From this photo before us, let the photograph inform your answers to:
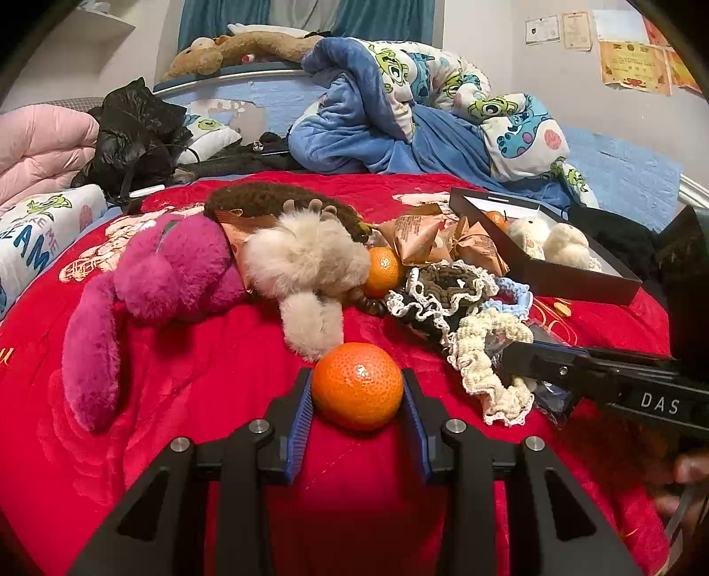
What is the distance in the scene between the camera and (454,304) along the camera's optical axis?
15.2cm

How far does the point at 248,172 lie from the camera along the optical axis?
2.658 ft

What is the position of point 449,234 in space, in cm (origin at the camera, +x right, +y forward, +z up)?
(9.2, 24.8, 6.7)

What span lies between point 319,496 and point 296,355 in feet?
0.26

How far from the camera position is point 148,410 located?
101 mm

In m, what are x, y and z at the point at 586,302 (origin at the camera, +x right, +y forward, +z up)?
(0.258, 0.220, 0.000)

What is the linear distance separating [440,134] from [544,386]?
3.100 ft

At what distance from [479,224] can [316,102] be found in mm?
905

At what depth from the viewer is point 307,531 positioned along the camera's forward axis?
0.07m

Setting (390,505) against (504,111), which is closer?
(390,505)

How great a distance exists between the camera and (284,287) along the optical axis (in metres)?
0.15

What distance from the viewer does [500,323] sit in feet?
0.47

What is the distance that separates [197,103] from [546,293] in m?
1.48

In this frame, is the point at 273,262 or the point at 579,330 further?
the point at 579,330

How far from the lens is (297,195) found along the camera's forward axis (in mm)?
176

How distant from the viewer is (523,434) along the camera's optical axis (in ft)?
0.35

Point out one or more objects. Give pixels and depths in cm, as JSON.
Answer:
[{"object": "red bedspread", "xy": [177, 390], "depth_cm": 11.6}, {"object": "beige fluffy plush", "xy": [306, 262], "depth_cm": 14.7}, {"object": "orange tangerine", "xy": [357, 386], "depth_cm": 9.5}, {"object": "cream scrunchie", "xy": [483, 355], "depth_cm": 12.9}, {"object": "magenta plush", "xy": [173, 275], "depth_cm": 11.9}]

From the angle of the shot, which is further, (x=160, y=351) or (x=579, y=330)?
(x=579, y=330)
